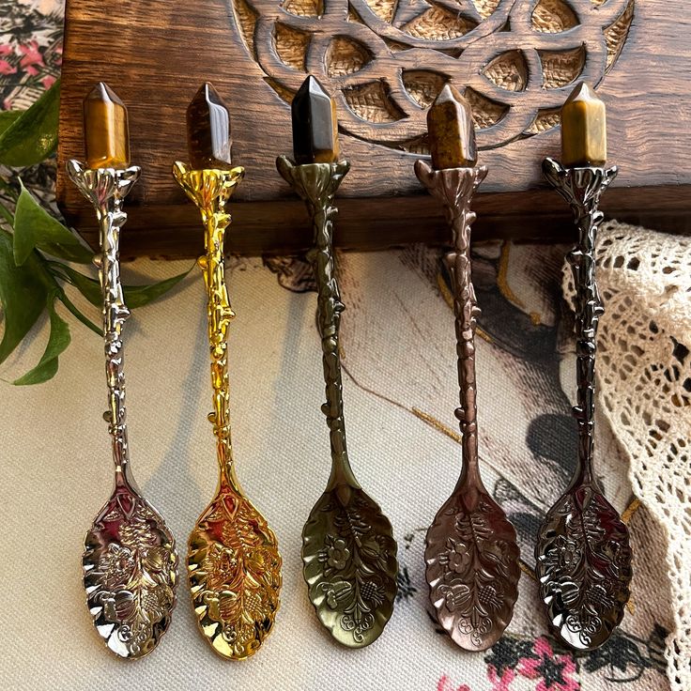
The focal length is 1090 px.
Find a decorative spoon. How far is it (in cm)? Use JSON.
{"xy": [128, 514], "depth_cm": 24.1}
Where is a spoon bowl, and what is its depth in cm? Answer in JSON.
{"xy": [234, 575], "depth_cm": 24.0}
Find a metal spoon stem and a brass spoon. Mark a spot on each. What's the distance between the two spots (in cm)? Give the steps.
Metal spoon stem: at (329, 298), depth: about 23.6 cm
Brass spoon: at (229, 515), depth: about 24.2 cm
Difference across the image: about 5.3 cm
Depth difference = 24.2 - 23.6 = 0.6 cm
Total distance = sqrt(difference across the image^2 + depth difference^2) = sqrt(5.3^2 + 0.6^2) = 5.3 cm
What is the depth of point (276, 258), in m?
0.27
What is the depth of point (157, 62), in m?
0.25
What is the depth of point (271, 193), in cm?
24.4
